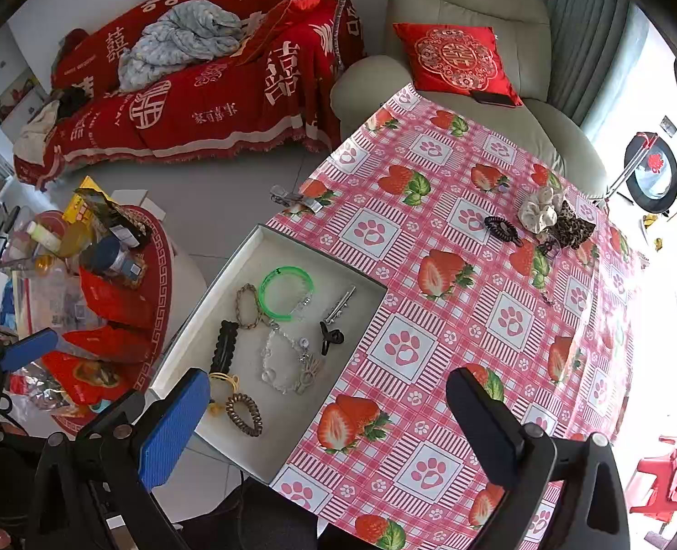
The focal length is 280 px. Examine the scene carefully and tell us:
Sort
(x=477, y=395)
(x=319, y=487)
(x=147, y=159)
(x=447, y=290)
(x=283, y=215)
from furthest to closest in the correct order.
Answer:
(x=147, y=159), (x=283, y=215), (x=447, y=290), (x=319, y=487), (x=477, y=395)

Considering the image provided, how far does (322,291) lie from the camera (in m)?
0.378

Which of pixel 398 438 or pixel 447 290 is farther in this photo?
pixel 447 290

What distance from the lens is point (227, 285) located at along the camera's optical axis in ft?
1.259

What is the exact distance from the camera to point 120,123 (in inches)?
36.92

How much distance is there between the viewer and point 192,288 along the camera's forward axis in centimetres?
73.7

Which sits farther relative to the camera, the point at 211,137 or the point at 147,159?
the point at 147,159

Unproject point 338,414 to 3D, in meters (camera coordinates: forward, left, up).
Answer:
(0.320, -0.001, -0.173)

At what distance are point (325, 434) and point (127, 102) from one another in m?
1.635

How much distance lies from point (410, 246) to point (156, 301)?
0.604 m

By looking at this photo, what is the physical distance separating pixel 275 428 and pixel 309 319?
0.491 ft

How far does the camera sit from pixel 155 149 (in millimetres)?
1090

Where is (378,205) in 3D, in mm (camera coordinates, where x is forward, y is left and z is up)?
(440, -65, 113)

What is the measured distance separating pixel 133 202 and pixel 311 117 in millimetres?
831

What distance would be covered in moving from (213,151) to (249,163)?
18.3 cm

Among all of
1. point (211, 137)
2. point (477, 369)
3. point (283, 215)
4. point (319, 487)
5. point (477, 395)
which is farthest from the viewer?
point (211, 137)

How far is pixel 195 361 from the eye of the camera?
0.342 metres

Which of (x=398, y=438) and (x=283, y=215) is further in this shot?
(x=283, y=215)

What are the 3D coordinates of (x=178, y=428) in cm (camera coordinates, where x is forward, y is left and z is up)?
(7.5, 5.6, -5.3)

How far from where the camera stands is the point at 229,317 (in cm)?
36.7

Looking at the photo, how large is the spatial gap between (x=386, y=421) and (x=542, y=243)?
1.315ft

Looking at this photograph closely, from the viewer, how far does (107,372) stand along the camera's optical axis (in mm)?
456

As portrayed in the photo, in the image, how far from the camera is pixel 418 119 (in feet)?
1.751
